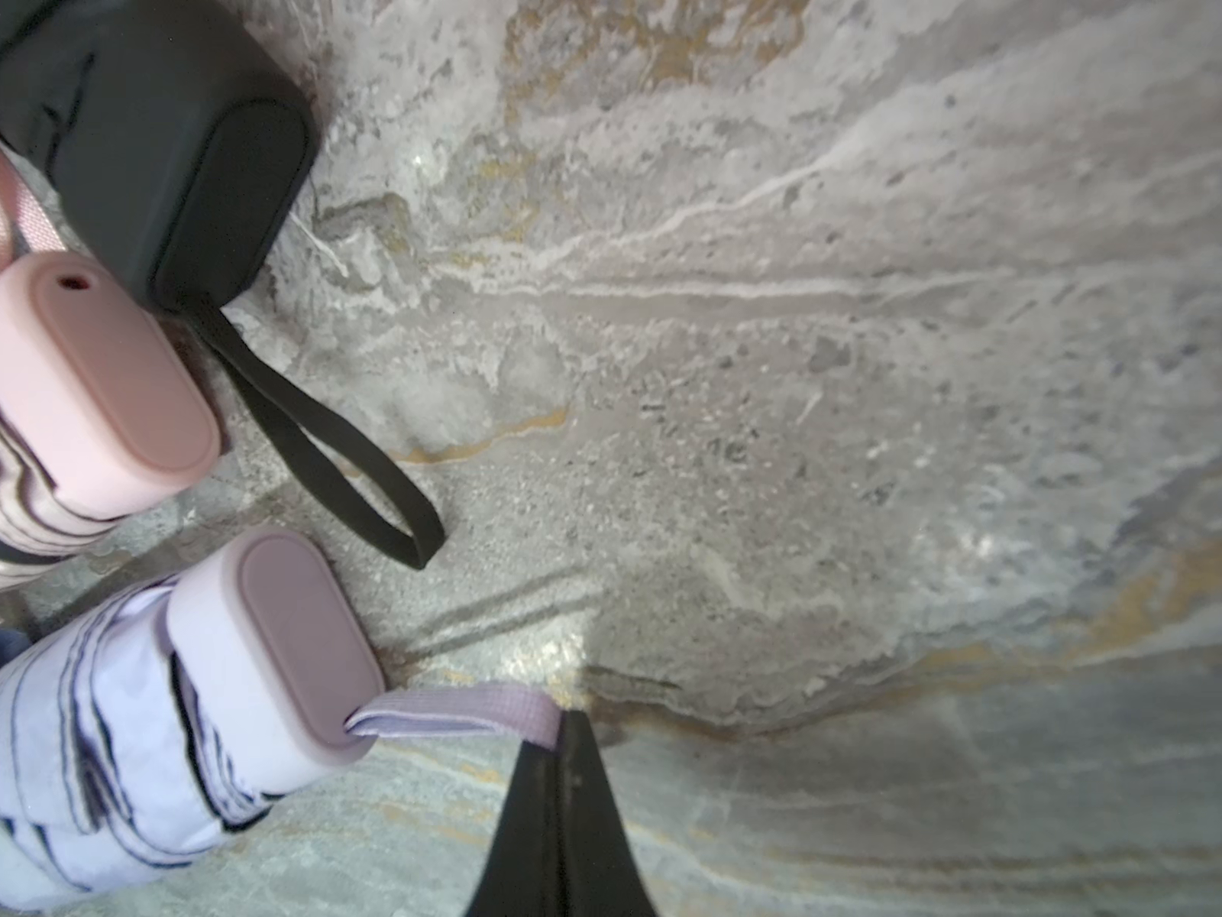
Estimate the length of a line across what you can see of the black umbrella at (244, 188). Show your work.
Actual size ≈ 4.8 cm
Edge pixels: (132, 296), (314, 122)
Apparent size = sqrt((314 - 132)^2 + (296 - 122)^2) = 252 px
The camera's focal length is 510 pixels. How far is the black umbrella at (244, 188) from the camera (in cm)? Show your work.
Distance = focal length * actual size / apparent size = 510 * 4.8 / 252 = 9.7 cm
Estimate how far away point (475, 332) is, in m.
0.104
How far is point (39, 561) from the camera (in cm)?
13.6
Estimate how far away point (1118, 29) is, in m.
0.064
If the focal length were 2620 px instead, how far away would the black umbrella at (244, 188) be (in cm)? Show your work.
Distance = focal length * actual size / apparent size = 2620 * 4.8 / 252 = 49.9 cm
